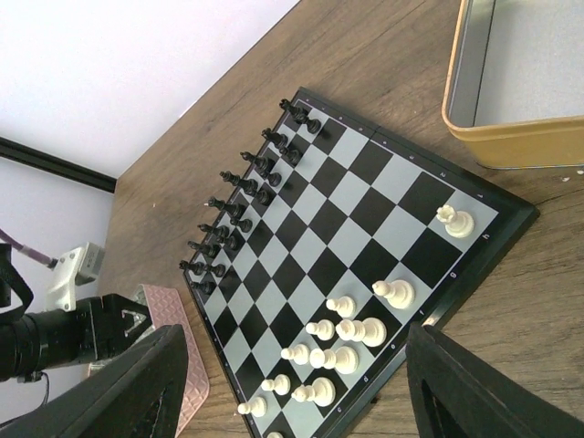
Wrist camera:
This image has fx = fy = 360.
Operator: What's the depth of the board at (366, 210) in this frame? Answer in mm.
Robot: Around 293 mm.
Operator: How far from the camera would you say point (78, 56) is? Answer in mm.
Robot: Around 576 mm.
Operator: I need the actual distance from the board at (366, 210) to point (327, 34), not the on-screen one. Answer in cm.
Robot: roughly 25.8 cm
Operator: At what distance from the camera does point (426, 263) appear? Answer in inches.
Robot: 9.6 in from the camera.
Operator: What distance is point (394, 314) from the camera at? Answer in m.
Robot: The depth is 0.249 m.
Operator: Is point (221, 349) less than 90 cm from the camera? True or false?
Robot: true
